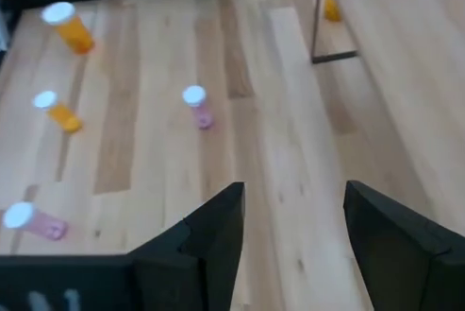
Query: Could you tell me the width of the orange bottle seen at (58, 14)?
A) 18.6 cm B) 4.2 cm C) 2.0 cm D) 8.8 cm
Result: B
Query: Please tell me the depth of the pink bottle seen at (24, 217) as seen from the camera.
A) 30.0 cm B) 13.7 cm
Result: A
